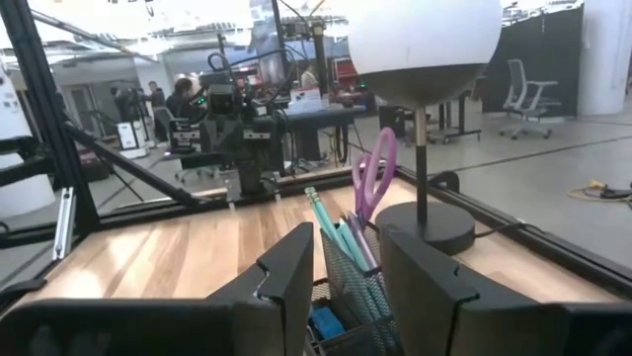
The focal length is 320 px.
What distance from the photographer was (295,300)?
7.0 centimetres

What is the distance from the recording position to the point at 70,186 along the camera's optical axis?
2.137 ft

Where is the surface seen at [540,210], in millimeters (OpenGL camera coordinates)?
(1718, -231, -2430)

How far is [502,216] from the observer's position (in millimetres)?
503

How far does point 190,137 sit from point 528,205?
274.9cm

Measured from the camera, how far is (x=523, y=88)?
4445mm

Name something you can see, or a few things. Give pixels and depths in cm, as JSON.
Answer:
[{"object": "organizer", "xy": [356, 296], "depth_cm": 29.0}]

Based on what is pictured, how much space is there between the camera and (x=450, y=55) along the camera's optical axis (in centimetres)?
36.6

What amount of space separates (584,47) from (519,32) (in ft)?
2.577

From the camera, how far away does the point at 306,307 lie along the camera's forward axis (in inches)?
3.43

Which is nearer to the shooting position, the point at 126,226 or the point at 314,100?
the point at 126,226

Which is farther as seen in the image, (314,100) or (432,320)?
(314,100)

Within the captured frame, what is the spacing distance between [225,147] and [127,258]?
25.7 centimetres

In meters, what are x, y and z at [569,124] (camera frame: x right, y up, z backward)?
(3.878, 0.858, -4.856)

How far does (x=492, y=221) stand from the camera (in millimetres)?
499

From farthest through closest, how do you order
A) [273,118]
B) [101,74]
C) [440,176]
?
[101,74]
[440,176]
[273,118]

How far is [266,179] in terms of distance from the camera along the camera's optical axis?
76.8cm

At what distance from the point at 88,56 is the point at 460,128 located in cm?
517.1
